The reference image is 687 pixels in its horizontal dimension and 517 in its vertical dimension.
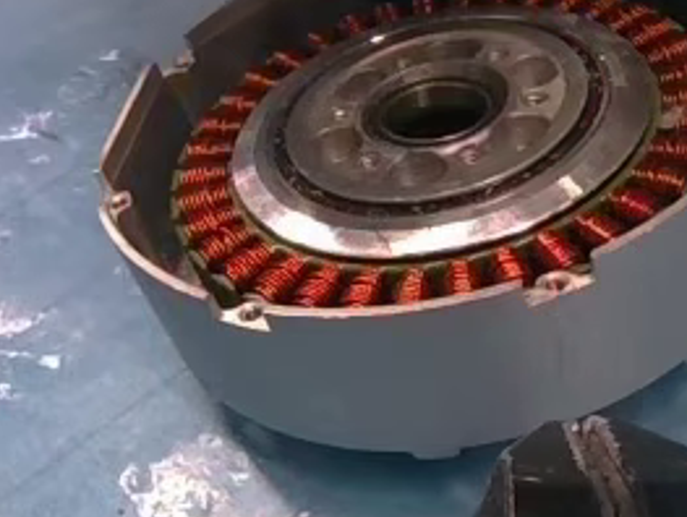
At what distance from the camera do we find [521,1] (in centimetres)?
17.1

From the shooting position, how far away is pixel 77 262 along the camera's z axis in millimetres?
196

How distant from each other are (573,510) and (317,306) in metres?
0.06

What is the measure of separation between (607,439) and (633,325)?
0.04 meters

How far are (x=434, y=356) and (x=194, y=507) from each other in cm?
4.8

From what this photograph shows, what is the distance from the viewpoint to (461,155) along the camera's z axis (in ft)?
0.47

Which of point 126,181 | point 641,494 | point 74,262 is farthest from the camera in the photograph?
point 74,262

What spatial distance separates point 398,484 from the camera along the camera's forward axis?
0.14 meters

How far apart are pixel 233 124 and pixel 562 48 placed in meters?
0.05

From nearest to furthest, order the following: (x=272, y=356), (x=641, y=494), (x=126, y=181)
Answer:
(x=641, y=494)
(x=272, y=356)
(x=126, y=181)

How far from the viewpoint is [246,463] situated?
148 mm

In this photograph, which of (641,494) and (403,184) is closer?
(641,494)

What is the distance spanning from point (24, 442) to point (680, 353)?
0.10m

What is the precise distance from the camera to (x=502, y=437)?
0.414 feet

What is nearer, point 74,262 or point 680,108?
point 680,108

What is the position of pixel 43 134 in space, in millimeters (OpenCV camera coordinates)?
(-64, -26, 233)

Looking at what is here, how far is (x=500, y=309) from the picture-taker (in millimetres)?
113

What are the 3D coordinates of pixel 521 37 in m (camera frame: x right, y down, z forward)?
(0.027, -0.034, 0.160)

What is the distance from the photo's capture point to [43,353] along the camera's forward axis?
0.588 ft

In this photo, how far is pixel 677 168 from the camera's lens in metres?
0.13

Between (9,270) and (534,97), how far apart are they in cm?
10.6

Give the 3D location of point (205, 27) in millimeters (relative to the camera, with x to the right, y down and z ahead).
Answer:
(-22, -38, 177)

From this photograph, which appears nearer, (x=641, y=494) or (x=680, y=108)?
(x=641, y=494)
